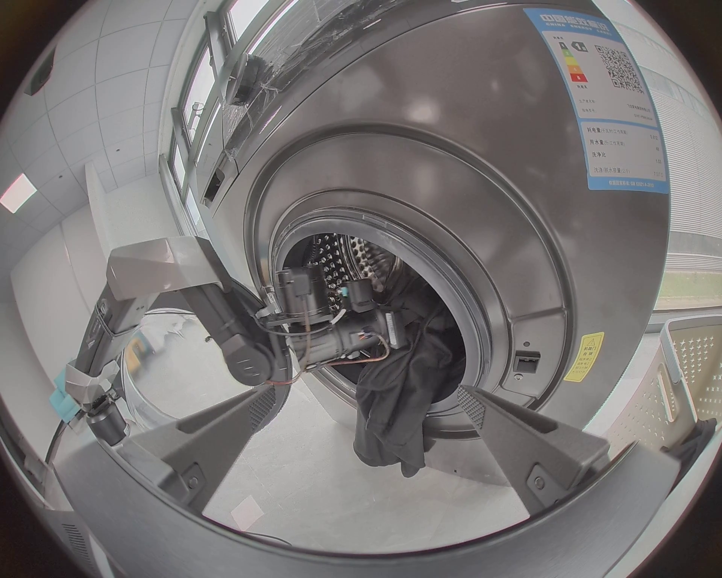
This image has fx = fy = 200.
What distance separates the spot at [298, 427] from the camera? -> Approximately 62.4 centimetres.
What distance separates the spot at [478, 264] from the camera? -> Approximately 12.6 centimetres.
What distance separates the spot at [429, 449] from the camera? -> Approximately 30.9 centimetres.
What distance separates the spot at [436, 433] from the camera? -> Approximately 26.8 centimetres.
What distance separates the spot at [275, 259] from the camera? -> Approximately 26.5 centimetres.
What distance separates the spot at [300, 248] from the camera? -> Approximately 26.0 centimetres.
